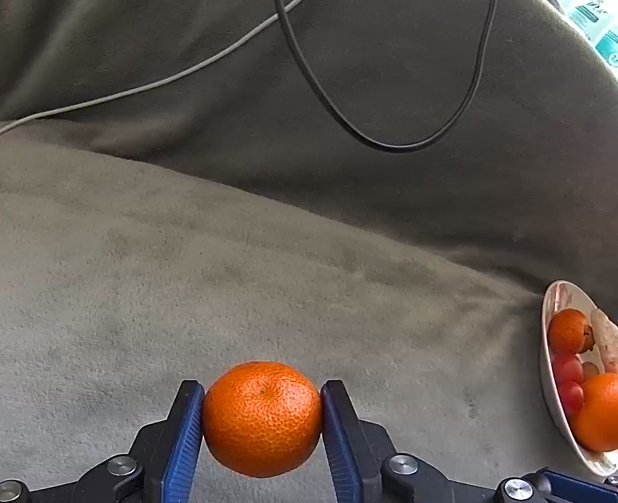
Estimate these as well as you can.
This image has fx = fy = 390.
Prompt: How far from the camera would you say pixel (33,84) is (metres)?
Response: It's roughly 0.191 m from the lens.

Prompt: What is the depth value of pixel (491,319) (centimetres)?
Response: Around 27.3 cm.

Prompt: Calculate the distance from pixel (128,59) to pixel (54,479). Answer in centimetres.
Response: Roughly 22.5 cm in a straight line.

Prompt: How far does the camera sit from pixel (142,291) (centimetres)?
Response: It's about 17.4 cm away.

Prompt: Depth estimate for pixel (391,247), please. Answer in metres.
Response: 0.266 m, roughly.

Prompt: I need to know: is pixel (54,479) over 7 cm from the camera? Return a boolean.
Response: True

